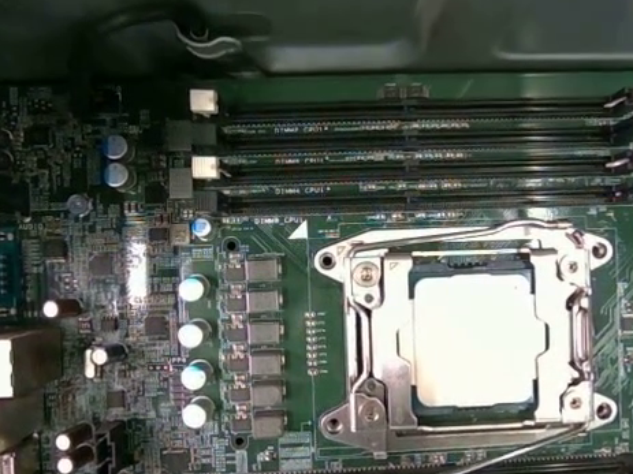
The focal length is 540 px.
* **camera range to the surface at (245, 60):** 18.1 cm
* **the surface at (230, 461) distance to camera:** 18.2 cm
* **the surface at (470, 228) z distance from camera:** 18.1 cm
* **3D distance between the surface at (295, 33) and the surface at (542, 435):** 15.4 cm
* **the surface at (245, 60) ↔ the surface at (233, 116) distance:** 1.8 cm
* **depth at the surface at (350, 146):** 18.3 cm
